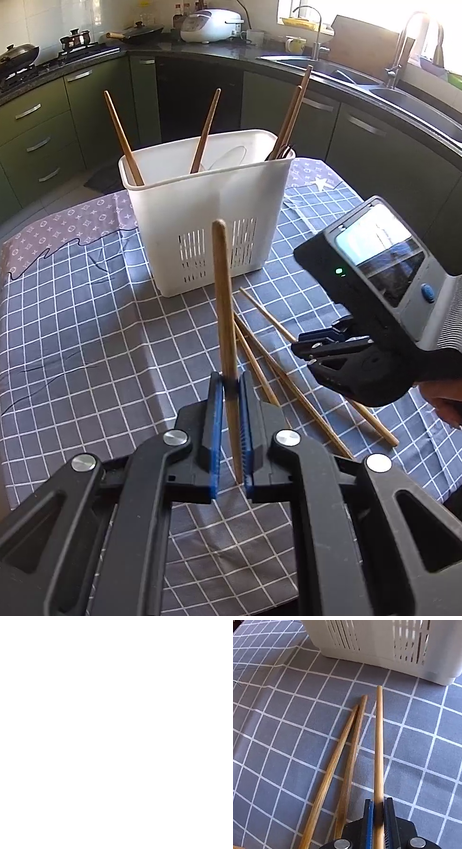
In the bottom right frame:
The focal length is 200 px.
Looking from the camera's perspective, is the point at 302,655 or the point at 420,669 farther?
the point at 302,655

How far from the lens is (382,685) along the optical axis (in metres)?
0.164

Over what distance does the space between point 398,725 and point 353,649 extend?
0.076 metres

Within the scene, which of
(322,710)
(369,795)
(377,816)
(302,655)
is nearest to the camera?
(377,816)

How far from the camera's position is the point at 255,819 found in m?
0.152

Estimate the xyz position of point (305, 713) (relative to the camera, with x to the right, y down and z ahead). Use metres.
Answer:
(-0.037, -0.019, 0.172)

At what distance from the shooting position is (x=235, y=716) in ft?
0.649

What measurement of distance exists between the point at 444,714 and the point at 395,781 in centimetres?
6.7

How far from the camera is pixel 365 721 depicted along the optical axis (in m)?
0.156

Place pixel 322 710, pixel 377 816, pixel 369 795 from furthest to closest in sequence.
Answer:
1. pixel 322 710
2. pixel 369 795
3. pixel 377 816

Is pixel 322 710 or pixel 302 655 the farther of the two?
pixel 302 655

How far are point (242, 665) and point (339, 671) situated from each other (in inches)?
5.80

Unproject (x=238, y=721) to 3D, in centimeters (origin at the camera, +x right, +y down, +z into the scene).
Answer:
(-12.2, -1.8, 19.4)

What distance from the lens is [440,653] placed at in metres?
0.115

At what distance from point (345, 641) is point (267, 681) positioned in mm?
101

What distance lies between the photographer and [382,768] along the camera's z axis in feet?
0.435

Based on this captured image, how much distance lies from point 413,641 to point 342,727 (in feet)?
0.283

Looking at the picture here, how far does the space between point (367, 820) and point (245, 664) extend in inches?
9.54

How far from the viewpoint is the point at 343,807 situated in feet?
0.449

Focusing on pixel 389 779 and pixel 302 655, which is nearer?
pixel 389 779

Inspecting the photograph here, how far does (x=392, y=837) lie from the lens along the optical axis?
3.08 inches

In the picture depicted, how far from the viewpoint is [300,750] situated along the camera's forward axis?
0.162 meters

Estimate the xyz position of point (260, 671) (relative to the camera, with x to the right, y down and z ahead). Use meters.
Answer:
(-0.106, -0.077, 0.211)
